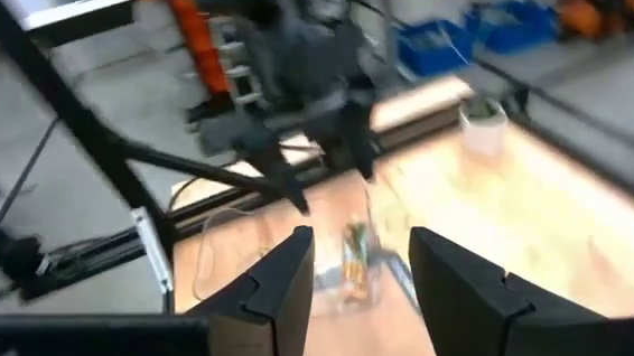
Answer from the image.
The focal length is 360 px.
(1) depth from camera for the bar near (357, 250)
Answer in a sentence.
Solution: Looking through the camera, the bar near (357, 250) is about 58.8 cm away.
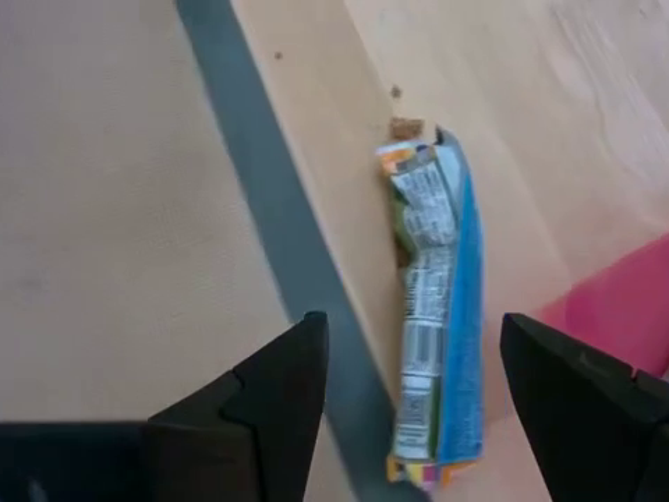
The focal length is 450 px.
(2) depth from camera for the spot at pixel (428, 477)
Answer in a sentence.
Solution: Looking through the camera, the spot at pixel (428, 477) is about 14.5 cm away.
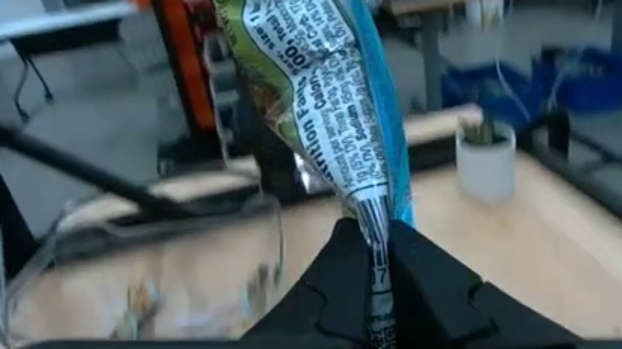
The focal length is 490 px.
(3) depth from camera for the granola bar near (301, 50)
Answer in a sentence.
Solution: Looking through the camera, the granola bar near (301, 50) is about 10.1 cm away.
